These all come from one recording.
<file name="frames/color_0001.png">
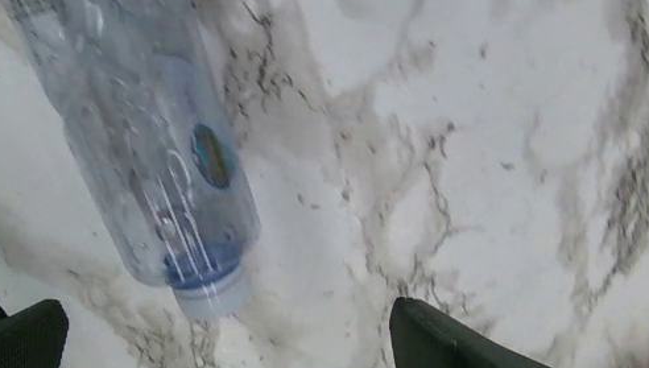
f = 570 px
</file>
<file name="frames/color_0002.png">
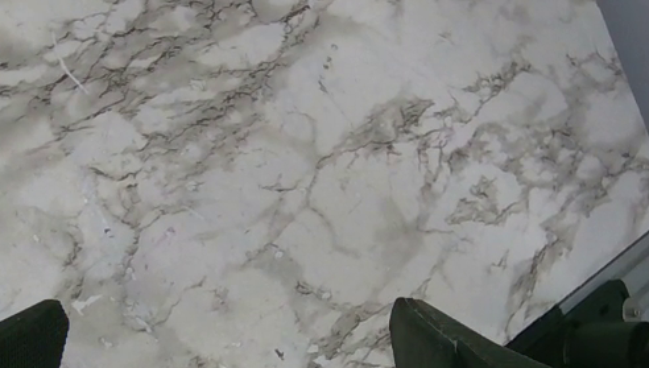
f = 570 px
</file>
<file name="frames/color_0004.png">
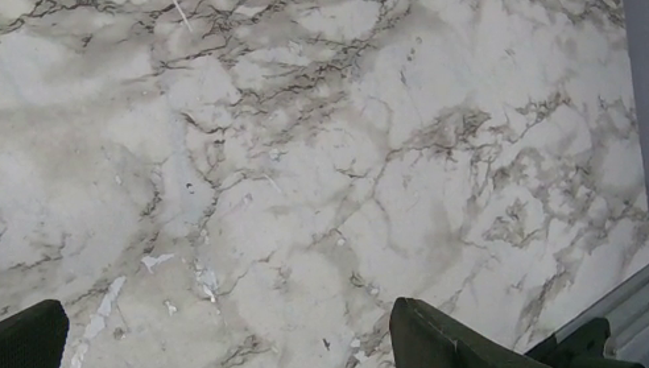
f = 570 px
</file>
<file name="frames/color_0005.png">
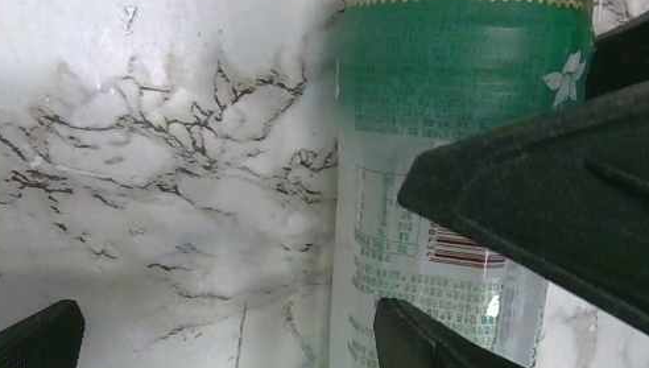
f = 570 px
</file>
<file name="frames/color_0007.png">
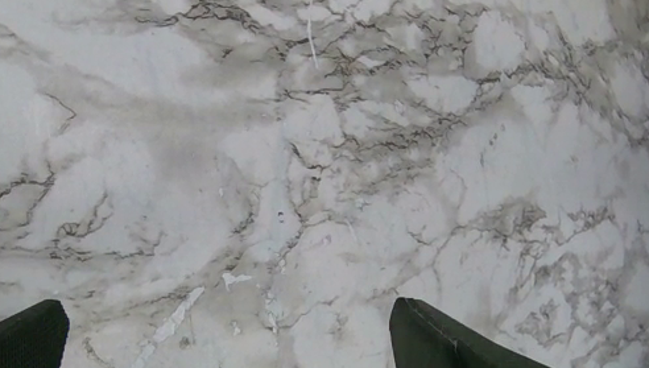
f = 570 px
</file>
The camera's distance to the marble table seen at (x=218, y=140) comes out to 27.7 cm.
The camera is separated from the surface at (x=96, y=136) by 23.4 cm.
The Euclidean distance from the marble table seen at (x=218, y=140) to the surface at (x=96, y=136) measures 6.1 cm.
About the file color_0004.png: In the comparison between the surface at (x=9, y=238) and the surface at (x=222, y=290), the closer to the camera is the surface at (x=9, y=238).
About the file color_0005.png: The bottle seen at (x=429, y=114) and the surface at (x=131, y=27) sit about 7.7 cm from each other.
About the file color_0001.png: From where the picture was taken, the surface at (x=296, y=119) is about 24.2 cm away.
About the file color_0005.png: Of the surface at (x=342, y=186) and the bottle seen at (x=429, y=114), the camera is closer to the bottle seen at (x=429, y=114).
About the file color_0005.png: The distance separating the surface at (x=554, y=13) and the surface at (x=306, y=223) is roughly 9.0 cm.
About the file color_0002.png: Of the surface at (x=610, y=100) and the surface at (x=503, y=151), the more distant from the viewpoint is the surface at (x=610, y=100).
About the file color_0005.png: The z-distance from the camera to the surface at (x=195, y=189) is 16.0 cm.
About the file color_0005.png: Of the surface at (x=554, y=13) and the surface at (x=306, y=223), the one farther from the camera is the surface at (x=306, y=223).
